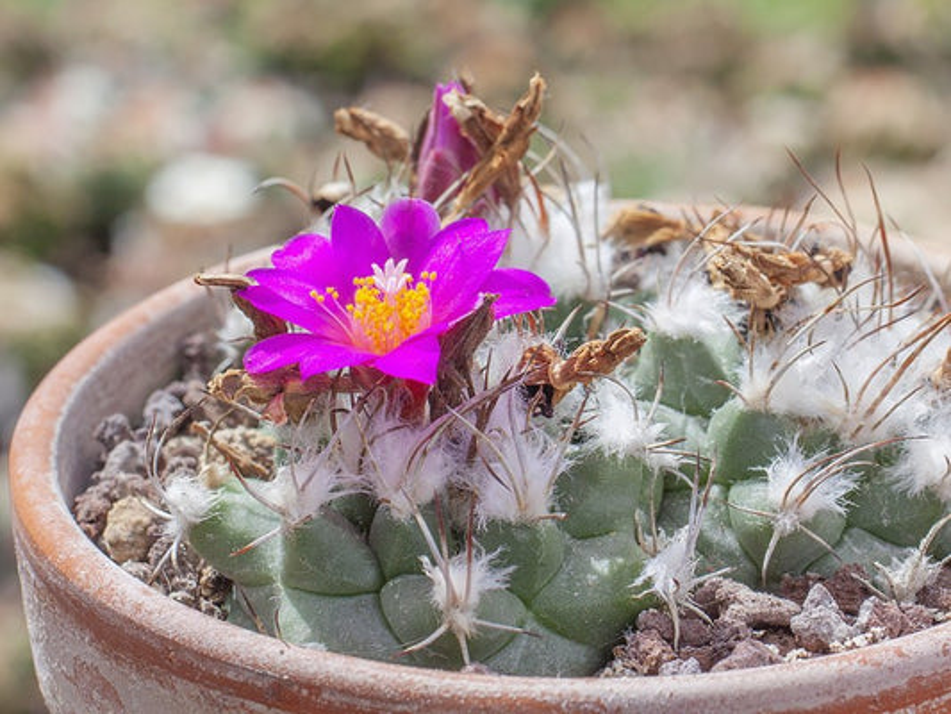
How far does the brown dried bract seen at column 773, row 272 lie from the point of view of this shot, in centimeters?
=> 23.1 cm
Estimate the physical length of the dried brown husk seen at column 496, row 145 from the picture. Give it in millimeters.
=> 17 mm
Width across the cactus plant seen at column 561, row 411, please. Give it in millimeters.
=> 71 mm
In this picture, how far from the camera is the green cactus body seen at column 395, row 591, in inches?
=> 8.3 in
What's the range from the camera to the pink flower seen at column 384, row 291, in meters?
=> 0.217 m
